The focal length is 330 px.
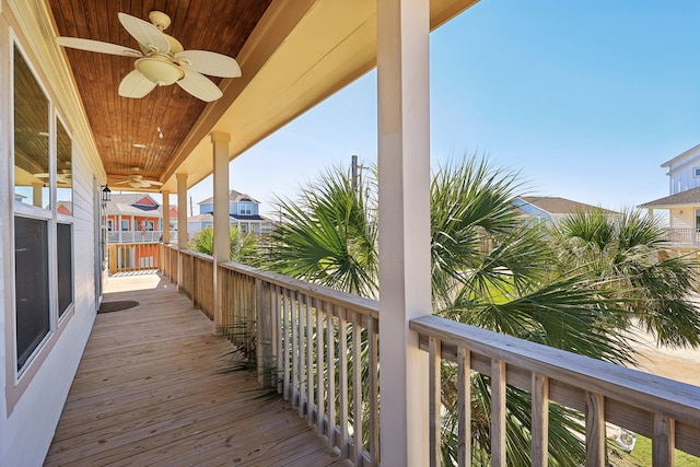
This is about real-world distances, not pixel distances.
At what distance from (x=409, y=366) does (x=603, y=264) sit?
299 cm

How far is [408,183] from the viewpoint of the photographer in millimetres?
1315

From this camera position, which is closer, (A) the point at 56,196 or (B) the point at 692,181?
(A) the point at 56,196

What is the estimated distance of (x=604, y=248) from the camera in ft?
13.9

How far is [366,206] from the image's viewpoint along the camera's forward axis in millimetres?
2416

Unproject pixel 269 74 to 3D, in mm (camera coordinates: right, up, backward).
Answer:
(-624, 1231, -2527)

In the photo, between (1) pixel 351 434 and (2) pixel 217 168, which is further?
(2) pixel 217 168

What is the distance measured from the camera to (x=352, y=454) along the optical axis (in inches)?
69.6

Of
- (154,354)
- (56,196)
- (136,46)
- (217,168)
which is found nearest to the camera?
(56,196)

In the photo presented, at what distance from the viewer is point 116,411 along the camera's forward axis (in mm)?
2301

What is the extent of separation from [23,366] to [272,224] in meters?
1.57

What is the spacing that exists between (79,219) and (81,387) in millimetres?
1706

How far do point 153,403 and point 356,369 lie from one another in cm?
177

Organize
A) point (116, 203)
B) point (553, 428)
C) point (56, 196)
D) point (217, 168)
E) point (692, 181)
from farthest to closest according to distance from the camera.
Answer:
point (116, 203)
point (692, 181)
point (217, 168)
point (56, 196)
point (553, 428)

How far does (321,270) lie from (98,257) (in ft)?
16.3

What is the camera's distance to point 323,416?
2.02m

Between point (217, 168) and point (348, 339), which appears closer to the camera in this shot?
point (348, 339)

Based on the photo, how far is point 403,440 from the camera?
1.31 metres

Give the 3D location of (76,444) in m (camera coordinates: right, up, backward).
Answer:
(-1.64, -1.27, -1.95)

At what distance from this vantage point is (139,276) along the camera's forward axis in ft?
28.5

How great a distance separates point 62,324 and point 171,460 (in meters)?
1.37

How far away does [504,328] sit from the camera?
67.9 inches

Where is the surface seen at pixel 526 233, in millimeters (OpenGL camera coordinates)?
(1170, 0, -2156)
